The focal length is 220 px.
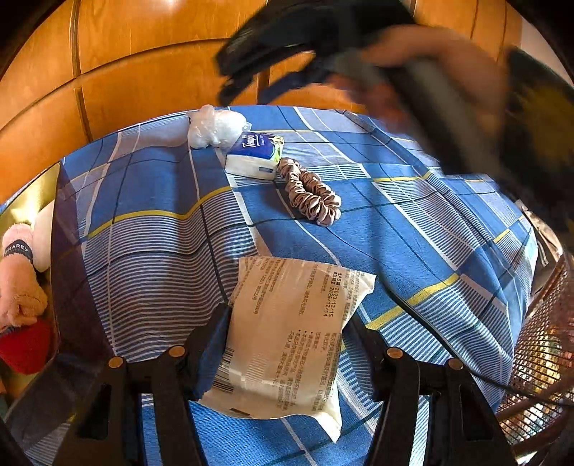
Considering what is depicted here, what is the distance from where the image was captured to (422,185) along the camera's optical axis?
0.890 ft

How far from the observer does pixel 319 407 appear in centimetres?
8.2

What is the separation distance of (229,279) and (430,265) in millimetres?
170

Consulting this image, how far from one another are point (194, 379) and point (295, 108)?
1.435 feet

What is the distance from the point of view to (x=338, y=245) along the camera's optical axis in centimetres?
16.5

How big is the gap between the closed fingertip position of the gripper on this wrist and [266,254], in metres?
0.04

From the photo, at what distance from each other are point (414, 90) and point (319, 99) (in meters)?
0.45

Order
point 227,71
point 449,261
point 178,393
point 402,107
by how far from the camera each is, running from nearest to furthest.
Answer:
point 178,393, point 402,107, point 227,71, point 449,261

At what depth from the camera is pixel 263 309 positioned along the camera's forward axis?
0.346ft

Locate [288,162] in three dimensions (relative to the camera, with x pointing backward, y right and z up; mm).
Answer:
(-199, 3, 84)

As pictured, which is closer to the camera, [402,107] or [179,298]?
[402,107]

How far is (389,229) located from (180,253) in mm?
181

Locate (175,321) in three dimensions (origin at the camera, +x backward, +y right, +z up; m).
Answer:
(-0.115, -0.066, -0.042)

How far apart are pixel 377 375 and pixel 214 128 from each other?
0.846ft

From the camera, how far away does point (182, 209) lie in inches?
7.00

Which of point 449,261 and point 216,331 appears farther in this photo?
point 449,261

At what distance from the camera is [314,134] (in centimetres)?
31.8

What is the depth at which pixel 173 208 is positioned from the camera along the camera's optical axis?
177 millimetres

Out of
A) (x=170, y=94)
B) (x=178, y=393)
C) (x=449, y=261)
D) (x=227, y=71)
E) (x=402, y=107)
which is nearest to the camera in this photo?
(x=178, y=393)

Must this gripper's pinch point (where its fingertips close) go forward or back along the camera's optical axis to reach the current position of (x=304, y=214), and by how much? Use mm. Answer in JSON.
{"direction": "forward", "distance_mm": 48}

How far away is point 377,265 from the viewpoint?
157 mm

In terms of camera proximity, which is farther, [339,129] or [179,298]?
[339,129]

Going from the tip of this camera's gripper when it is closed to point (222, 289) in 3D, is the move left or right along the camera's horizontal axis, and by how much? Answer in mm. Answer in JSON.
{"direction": "left", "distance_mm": 39}

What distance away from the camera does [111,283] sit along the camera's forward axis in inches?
4.72

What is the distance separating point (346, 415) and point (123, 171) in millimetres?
313

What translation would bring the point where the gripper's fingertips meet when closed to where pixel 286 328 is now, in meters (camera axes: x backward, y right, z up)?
(0.031, 0.001, -0.002)

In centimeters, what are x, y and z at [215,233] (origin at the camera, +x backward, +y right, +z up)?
(-15.8, -5.2, 1.3)
